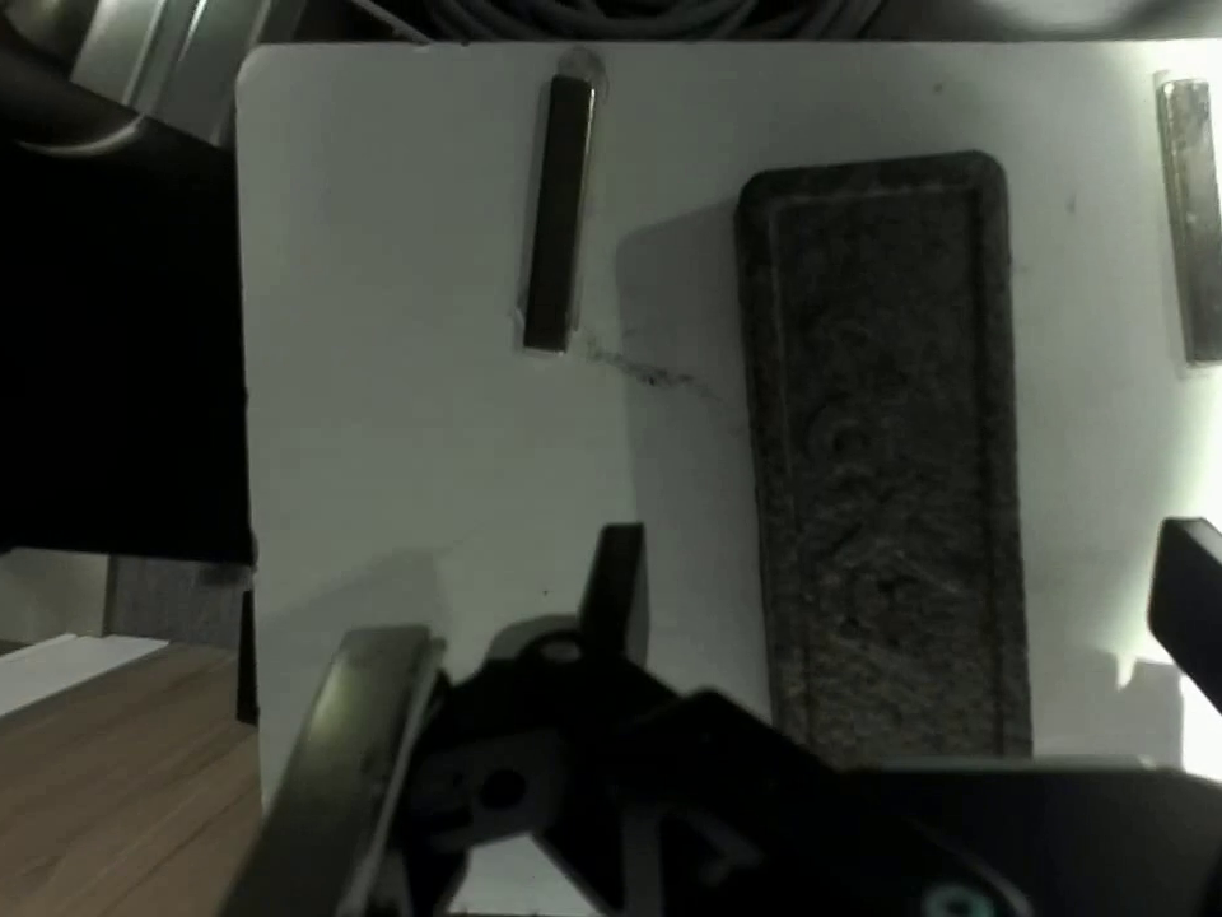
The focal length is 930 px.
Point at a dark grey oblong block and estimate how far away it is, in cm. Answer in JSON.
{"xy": [884, 420], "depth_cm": 17.7}
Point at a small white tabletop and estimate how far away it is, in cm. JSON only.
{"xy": [419, 433], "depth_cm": 21.3}
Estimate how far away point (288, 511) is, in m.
0.217
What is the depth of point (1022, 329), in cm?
20.0
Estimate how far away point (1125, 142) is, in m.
0.195
